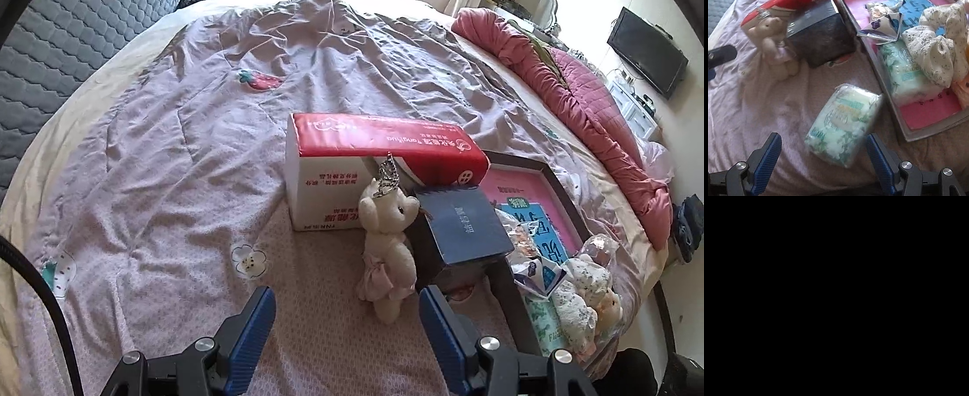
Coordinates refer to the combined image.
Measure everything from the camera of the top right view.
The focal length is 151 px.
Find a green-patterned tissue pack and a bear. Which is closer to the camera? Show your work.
Green-patterned tissue pack: pixel (842, 126), depth ≈ 13.1 cm
Bear: pixel (774, 43), depth ≈ 19.3 cm
Depths: 13.1 < 19.3
Closer: green-patterned tissue pack
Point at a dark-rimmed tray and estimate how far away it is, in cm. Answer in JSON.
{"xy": [913, 136], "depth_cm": 10.6}
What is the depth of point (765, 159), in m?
0.080
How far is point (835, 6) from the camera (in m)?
0.167
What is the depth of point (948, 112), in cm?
11.5
